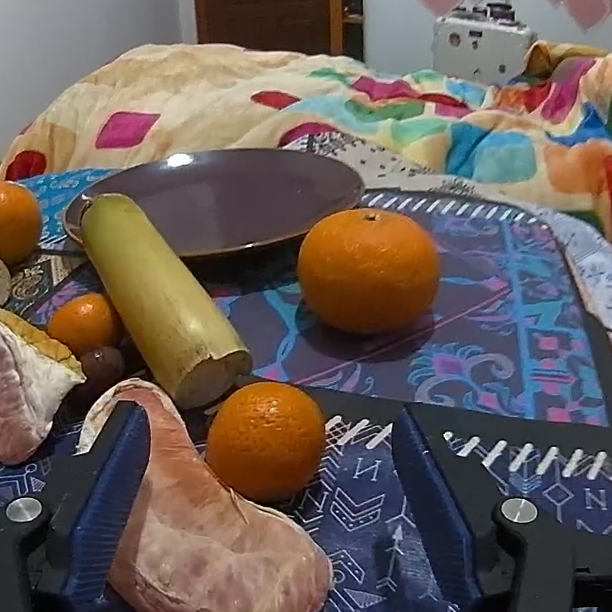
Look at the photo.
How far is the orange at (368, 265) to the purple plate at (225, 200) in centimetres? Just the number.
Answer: 17.1
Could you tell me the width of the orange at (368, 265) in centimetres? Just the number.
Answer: 6.0
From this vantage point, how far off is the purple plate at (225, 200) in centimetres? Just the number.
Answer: 34.1
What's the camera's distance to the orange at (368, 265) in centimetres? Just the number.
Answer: 19.3
